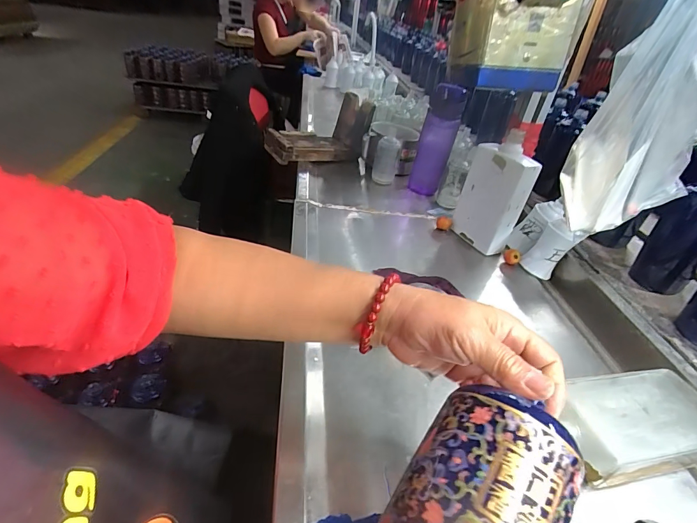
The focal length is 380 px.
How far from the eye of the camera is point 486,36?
1.797 feet

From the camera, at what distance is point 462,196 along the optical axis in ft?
2.301

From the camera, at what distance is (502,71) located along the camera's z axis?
0.565 m

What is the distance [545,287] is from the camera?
2.101 ft

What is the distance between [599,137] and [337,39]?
201.3cm

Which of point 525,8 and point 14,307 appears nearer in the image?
point 14,307

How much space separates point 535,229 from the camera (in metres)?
0.686

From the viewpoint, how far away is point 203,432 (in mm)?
412

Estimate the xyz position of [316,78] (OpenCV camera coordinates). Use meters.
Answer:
(-0.153, -0.870, 1.789)

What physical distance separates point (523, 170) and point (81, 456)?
2.109 ft

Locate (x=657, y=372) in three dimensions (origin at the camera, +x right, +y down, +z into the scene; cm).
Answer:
(35.8, 12.9, 43.6)

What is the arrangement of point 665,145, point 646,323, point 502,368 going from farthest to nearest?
point 646,323, point 665,145, point 502,368

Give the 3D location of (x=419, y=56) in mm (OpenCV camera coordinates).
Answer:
(380, -1103, 2022)

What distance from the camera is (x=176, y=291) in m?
0.294

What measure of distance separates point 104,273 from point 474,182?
599 mm

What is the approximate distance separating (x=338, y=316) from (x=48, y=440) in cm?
17.8

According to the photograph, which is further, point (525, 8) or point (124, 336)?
point (525, 8)

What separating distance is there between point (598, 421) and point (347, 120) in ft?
2.824

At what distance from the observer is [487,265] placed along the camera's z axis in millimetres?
708

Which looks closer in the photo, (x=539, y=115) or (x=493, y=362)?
(x=493, y=362)

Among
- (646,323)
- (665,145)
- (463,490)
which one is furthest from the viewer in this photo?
(646,323)

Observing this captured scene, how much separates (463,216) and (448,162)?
6.12 inches

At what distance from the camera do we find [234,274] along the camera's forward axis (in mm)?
288
